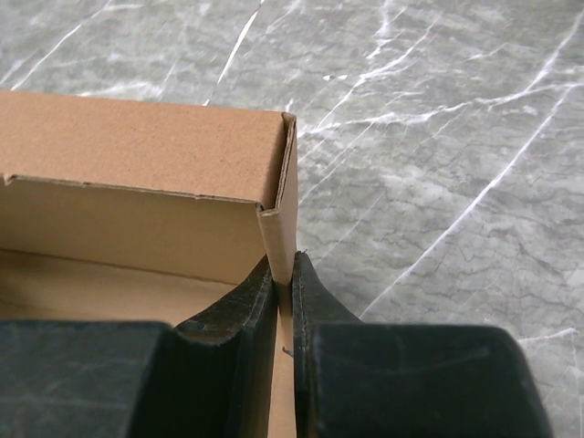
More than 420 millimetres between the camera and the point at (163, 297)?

No

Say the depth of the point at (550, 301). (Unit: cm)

Maybe 19.9 centimetres.

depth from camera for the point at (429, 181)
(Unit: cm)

Its depth is about 22.0 centimetres.

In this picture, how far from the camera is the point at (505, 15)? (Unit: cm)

The point at (505, 15) sits about 24.5 centimetres away.

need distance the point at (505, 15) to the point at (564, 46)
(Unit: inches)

1.7 inches

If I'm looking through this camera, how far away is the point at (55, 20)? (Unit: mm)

The depth is 268 millimetres.

